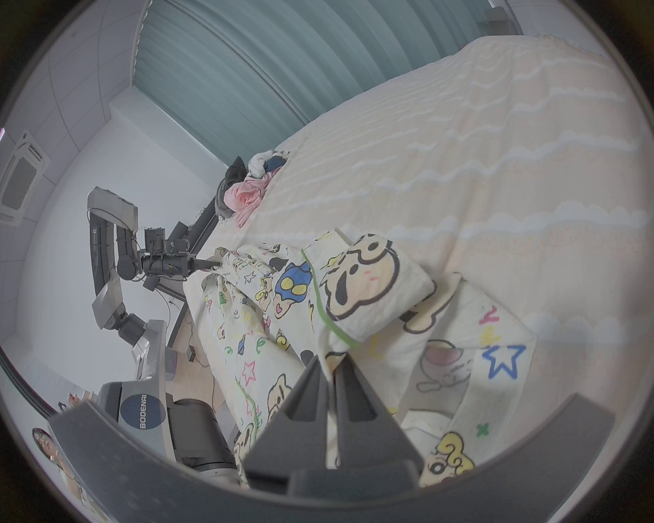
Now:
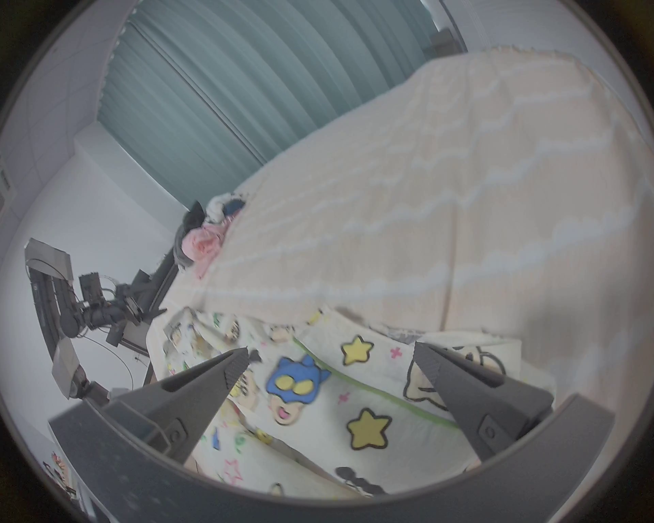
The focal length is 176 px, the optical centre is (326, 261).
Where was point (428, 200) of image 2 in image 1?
[454, 167]
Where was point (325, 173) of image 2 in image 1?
[367, 136]
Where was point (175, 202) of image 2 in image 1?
[216, 161]
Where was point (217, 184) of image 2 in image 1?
[259, 142]
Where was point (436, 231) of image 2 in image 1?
[455, 193]
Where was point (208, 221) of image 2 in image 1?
[250, 175]
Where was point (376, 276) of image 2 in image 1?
[397, 225]
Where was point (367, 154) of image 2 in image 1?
[409, 121]
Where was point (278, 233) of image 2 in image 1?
[317, 187]
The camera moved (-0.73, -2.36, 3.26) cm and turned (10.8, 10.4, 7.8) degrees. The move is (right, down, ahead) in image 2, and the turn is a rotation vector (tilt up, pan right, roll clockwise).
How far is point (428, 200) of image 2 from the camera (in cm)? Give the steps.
Same point in image 1: (454, 167)
Lens distortion: too large to triangulate
Estimated depth ≈ 15.2 cm
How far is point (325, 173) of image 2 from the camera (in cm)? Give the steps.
Same point in image 1: (367, 136)
Lens distortion: too large to triangulate
Estimated depth ≈ 36.7 cm
